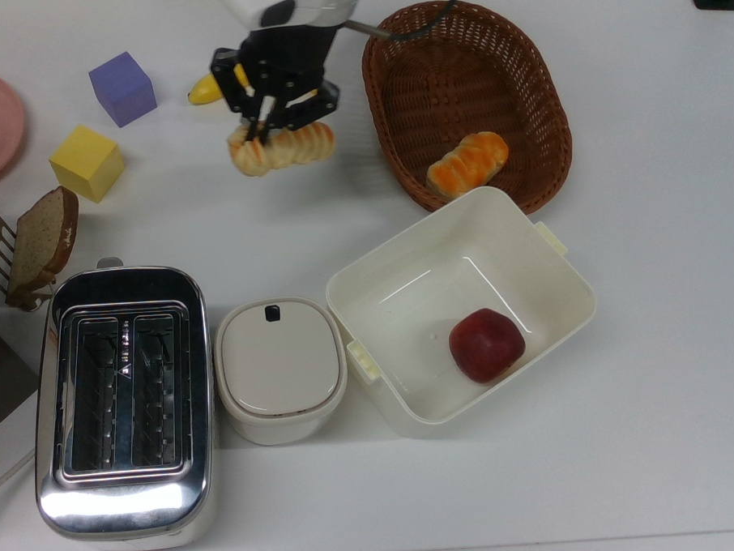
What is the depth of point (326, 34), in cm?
62.0
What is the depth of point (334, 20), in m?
0.598
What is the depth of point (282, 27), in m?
0.609
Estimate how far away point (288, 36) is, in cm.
61.4
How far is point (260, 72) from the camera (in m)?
0.668
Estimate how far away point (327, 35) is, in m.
0.620
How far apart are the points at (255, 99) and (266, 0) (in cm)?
15.1
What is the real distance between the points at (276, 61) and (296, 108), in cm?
9.8
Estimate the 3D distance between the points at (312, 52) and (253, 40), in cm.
5.6
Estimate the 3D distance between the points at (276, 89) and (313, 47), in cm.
7.7
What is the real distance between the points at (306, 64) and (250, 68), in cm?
6.4
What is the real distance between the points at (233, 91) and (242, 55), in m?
0.042
